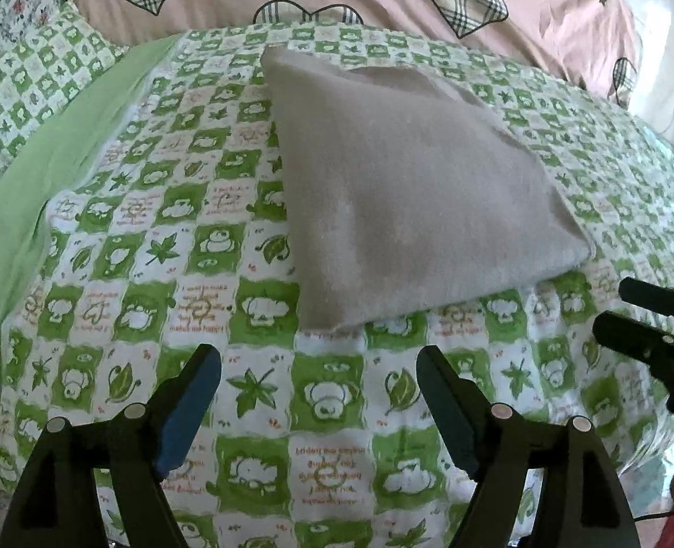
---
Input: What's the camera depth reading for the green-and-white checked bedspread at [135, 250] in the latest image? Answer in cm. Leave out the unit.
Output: 19.1
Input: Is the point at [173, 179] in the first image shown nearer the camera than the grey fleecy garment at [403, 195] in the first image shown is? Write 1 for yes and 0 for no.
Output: 0
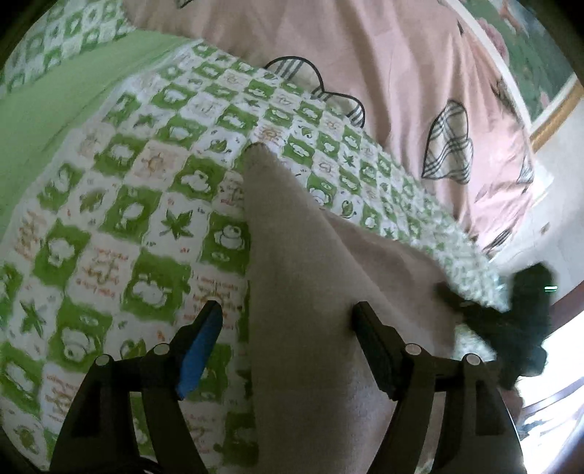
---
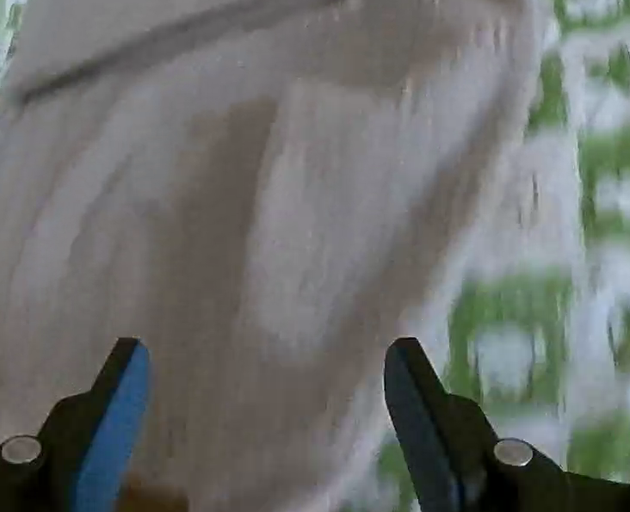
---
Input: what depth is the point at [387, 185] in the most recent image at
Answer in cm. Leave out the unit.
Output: 17.6
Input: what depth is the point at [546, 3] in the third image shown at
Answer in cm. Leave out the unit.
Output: 19.7
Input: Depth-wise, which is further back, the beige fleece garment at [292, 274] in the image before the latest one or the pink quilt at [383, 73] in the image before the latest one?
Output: pink quilt
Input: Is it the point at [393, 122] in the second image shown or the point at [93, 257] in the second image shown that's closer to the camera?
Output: point at [93, 257] in the second image shown
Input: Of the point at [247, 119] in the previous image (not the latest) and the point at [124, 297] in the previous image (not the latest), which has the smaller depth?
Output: point at [124, 297] in the previous image (not the latest)
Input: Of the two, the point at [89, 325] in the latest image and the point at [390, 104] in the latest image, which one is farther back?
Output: point at [89, 325] in the latest image
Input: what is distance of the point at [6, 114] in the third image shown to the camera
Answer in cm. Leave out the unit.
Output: 42.9
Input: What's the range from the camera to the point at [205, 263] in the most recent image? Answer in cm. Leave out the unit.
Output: 23.5
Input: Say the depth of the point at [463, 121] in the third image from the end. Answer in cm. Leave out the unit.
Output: 22.6
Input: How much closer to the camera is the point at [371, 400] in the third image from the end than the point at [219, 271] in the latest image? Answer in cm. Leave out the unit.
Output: 7.6
